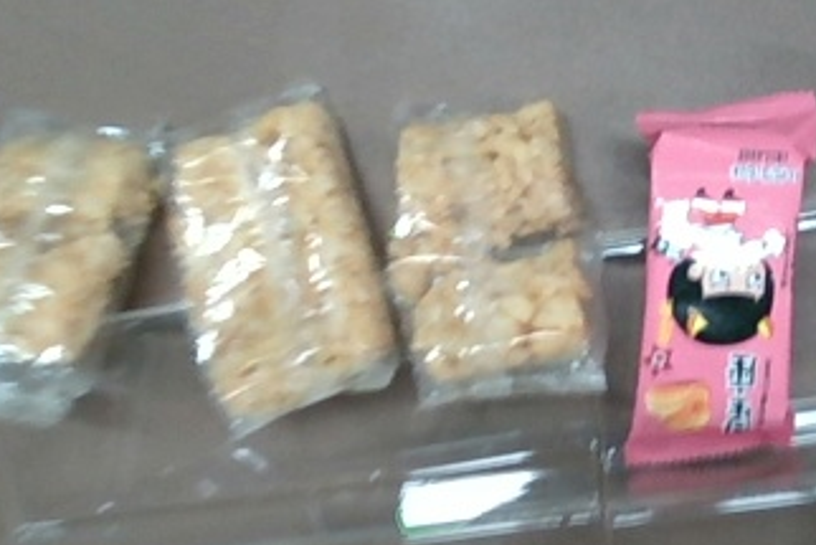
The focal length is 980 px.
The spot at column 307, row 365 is 5cm above the table.
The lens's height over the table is 38cm.
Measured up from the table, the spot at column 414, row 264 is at 4cm.
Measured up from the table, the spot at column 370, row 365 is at 5cm.
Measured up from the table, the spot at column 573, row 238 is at 4cm.
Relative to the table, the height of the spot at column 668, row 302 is 6cm.
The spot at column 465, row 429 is 0cm above the table.
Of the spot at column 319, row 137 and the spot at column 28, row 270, the spot at column 28, row 270 is higher.
